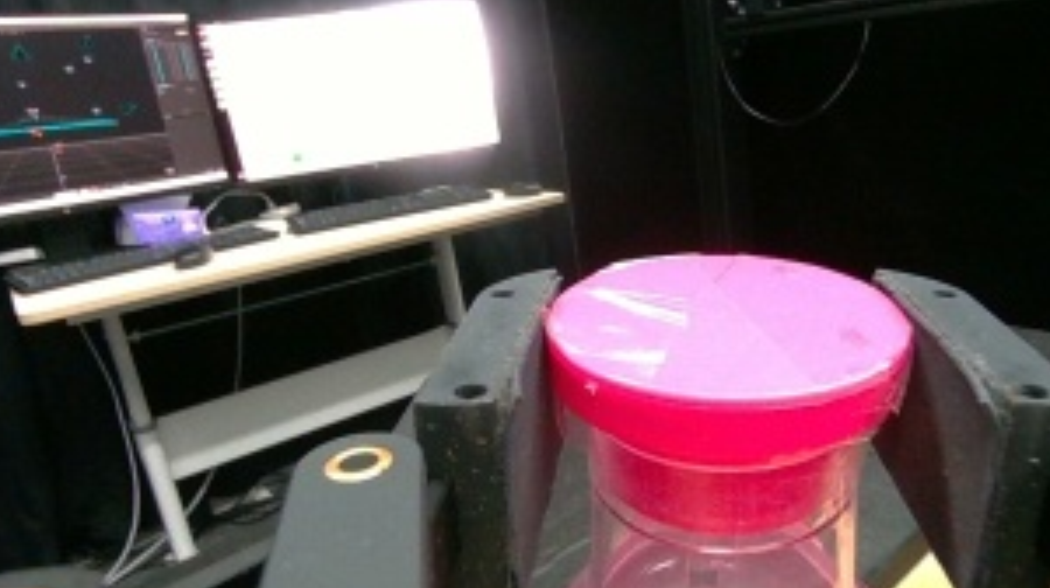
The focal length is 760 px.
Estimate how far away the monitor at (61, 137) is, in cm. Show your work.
True size: about 35.9 cm
Edge pixels: (59, 19), (63, 212)
Size in pixels = sqrt((63 - 59)^2 + (212 - 19)^2) = 193 px
Distance = focal length * true size / size in pixels = 760 * 35.9 / 193 = 141.4 cm
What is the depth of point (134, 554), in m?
1.779
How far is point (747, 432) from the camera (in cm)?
7.2
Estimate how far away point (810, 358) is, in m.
0.079
